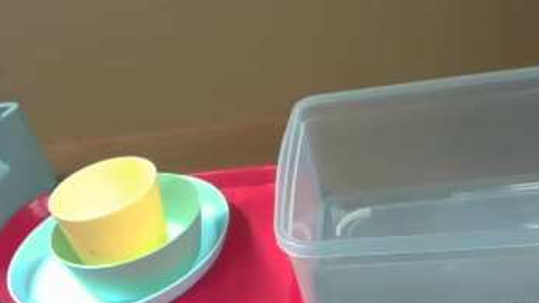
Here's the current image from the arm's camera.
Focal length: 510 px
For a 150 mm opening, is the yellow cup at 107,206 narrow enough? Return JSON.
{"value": true}

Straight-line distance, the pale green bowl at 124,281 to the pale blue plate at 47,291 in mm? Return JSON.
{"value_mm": 94}

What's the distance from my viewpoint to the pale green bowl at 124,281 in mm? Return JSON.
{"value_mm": 345}

